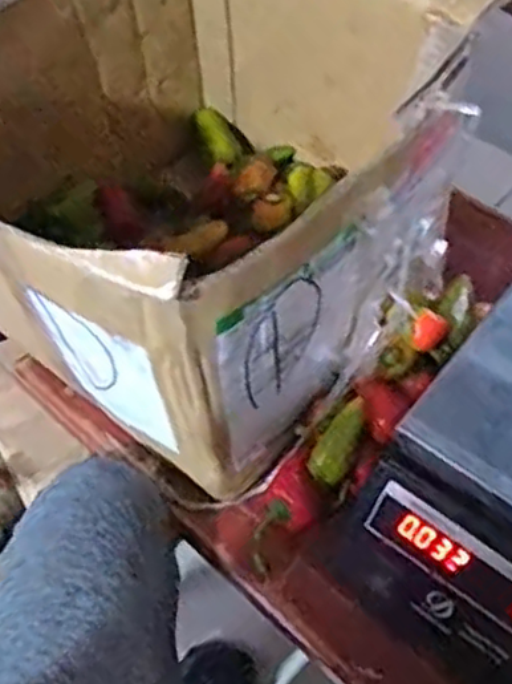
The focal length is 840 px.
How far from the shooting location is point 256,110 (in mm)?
901

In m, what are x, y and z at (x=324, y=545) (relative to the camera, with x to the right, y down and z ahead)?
(0.053, 0.156, 0.663)

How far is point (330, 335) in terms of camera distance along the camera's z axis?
64.5 cm

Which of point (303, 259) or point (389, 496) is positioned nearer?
point (303, 259)

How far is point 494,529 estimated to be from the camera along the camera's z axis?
1.878 ft

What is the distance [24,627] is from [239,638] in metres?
0.511

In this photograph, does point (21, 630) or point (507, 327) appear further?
point (507, 327)

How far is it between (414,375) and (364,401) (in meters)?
0.055

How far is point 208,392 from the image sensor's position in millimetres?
580

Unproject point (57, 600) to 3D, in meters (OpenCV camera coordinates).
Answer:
(-0.130, 0.169, 0.570)

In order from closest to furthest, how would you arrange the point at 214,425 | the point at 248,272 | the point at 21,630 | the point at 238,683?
the point at 248,272 → the point at 21,630 → the point at 214,425 → the point at 238,683

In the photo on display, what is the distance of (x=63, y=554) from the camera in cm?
59.8

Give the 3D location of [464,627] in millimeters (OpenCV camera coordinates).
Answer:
(143, 194, 590)

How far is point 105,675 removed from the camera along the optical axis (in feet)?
1.813

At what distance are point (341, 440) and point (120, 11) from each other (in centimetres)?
42.0

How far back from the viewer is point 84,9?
2.290 feet

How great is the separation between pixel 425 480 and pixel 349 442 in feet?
0.245

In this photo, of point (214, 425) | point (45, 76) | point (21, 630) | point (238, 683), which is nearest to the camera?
point (21, 630)

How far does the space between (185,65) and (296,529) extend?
463mm

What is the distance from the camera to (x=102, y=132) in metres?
0.806

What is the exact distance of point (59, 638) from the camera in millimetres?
555

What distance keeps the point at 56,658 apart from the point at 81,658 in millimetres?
16
